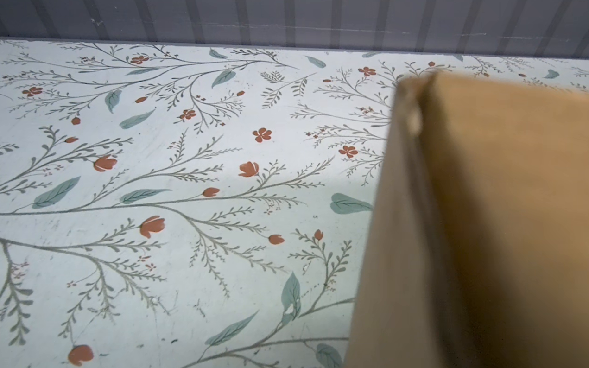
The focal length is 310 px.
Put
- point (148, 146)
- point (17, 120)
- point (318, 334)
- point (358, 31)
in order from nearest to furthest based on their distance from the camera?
1. point (318, 334)
2. point (148, 146)
3. point (17, 120)
4. point (358, 31)

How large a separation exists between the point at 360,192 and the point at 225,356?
0.433ft

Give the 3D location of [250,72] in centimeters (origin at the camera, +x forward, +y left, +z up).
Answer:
(33.9, 4.2, 10.7)

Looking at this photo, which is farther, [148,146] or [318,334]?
[148,146]

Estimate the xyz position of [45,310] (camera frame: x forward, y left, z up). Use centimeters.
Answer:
(18.2, 13.1, -6.4)

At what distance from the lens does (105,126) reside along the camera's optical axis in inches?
11.20

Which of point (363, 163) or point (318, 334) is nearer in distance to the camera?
point (318, 334)

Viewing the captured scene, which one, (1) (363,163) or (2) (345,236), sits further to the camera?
(1) (363,163)

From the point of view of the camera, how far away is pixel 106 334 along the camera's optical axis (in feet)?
0.560

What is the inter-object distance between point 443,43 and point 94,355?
45.6 cm

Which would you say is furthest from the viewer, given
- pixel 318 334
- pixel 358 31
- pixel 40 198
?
pixel 358 31

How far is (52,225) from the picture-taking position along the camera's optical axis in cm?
21.9

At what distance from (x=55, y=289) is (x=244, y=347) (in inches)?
4.38

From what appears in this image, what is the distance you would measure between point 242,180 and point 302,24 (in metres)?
0.249

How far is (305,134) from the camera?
0.896 ft

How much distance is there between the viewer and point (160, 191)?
0.235m

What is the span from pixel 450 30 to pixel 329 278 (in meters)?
0.363

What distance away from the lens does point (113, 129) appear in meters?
0.282

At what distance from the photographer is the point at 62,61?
35.4cm

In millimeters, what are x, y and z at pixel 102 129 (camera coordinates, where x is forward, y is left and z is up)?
(282, 154, 41)

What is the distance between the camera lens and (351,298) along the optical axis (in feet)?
0.573

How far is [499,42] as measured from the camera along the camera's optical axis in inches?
15.56

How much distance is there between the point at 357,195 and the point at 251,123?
115mm
